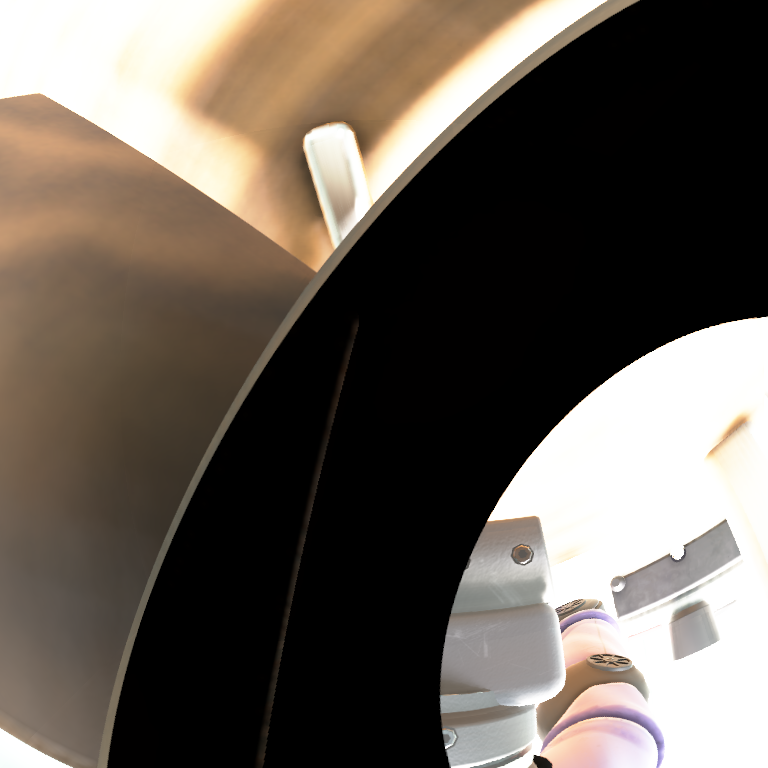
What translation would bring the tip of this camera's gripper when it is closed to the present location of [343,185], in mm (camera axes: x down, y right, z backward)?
(-57, -16, 52)

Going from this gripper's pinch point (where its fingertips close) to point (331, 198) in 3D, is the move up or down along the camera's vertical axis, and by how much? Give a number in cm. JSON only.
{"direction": "up", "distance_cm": 5.4}

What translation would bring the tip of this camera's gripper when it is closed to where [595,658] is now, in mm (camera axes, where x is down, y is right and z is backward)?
(183, 138, -11)

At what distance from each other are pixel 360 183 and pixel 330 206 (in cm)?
1.0

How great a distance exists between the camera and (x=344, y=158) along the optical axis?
0.074 m

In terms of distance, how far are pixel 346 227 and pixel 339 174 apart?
0.015 metres

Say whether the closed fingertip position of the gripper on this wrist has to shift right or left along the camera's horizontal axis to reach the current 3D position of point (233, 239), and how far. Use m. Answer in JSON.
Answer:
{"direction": "left", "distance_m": 0.035}

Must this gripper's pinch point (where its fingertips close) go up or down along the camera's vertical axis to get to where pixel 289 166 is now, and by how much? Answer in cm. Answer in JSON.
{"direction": "up", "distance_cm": 6.9}

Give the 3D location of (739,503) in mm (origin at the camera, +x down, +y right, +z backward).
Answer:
(73, 219, -113)

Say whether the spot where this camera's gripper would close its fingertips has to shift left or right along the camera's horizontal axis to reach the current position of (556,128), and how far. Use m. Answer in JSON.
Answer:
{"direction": "right", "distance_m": 0.026}

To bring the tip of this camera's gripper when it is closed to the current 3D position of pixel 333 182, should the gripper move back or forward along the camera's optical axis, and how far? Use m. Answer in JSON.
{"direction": "back", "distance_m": 0.053}

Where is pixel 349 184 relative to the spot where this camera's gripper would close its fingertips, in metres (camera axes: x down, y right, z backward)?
(-0.057, -0.015, 0.052)

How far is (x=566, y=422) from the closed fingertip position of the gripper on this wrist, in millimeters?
80

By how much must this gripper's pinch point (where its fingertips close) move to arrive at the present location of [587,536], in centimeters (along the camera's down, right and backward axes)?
(11.7, 15.6, -8.5)

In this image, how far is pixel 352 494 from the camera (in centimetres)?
3.2

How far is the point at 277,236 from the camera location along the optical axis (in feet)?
0.319

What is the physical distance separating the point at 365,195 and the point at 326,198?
0.42 inches

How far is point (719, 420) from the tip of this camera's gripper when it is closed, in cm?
20.1

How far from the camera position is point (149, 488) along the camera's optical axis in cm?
2.5

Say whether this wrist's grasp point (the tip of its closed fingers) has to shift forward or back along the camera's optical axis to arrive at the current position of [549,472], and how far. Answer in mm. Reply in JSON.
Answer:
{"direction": "forward", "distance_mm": 32}
